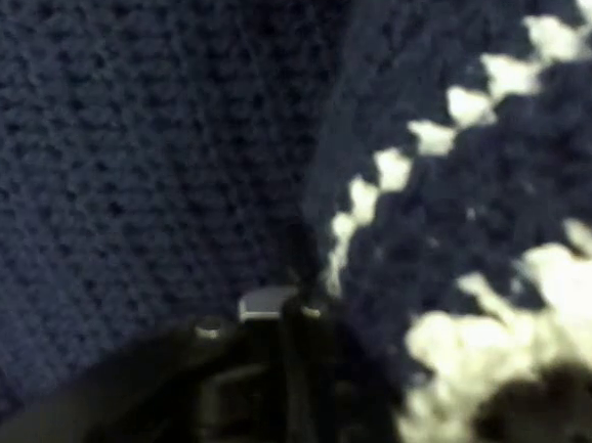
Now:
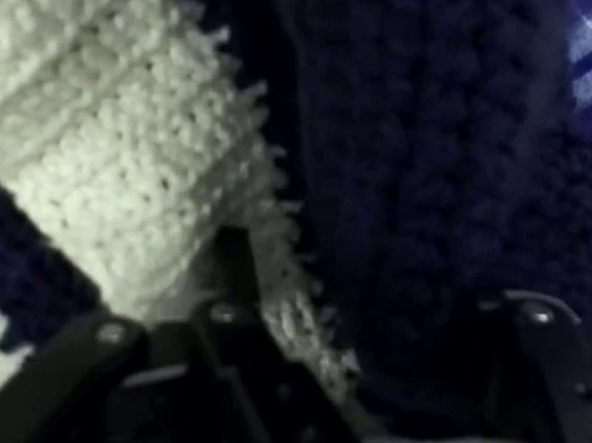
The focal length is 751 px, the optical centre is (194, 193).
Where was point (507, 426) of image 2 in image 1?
on the gripper
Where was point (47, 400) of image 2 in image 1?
on the gripper
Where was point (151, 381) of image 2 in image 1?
on the gripper
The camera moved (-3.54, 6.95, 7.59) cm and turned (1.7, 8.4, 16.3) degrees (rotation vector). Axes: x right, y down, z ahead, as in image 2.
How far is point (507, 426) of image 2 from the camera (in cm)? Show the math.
In image 1: it moves with the camera, so can't triangulate
Estimated depth ≈ 12.0 cm
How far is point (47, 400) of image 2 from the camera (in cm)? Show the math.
In image 1: it moves with the camera, so can't triangulate
Estimated depth ≈ 10.1 cm
